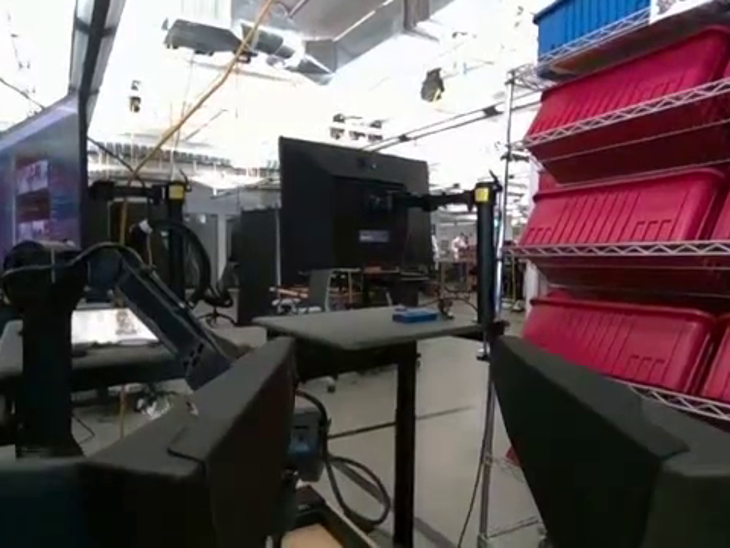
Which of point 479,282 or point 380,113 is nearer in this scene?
point 479,282

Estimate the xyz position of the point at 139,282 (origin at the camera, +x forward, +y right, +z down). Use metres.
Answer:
(0.545, -0.254, 0.009)

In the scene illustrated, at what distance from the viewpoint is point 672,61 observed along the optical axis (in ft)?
3.902

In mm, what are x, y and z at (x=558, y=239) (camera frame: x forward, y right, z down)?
(1438, 561, -99)

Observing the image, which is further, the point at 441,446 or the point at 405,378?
the point at 441,446

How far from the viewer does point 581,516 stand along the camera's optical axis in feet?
0.246

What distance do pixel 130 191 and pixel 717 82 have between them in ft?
4.708

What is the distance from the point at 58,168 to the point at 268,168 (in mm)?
3988

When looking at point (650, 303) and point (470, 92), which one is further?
point (470, 92)

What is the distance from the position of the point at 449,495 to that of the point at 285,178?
186.1cm

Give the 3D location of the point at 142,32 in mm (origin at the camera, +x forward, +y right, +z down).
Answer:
(3671, -1696, -1835)

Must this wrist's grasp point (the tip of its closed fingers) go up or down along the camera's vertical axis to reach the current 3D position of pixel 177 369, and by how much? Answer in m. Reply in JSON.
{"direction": "down", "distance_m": 0.171}

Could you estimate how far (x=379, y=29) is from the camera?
376.6cm

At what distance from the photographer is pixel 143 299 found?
1.783ft

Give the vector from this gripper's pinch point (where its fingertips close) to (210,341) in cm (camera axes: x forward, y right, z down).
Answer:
(42.6, -17.7, 5.6)

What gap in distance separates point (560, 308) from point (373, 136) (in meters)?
3.883

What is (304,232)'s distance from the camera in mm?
1367

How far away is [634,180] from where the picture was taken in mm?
1320

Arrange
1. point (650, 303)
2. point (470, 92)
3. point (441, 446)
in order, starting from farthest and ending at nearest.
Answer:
point (470, 92) → point (441, 446) → point (650, 303)

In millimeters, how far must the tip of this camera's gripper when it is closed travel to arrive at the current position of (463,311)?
1442

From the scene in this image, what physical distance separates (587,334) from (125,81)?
4557 mm

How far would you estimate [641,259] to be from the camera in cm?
121.2

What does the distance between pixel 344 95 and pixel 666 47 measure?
162.65 inches

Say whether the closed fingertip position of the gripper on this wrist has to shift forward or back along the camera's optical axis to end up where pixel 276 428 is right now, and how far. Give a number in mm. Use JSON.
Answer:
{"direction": "back", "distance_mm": 25}

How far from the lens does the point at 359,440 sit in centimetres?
319.4

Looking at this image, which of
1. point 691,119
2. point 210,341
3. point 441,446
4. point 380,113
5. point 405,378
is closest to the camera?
point 210,341

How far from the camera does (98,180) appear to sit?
128.8cm
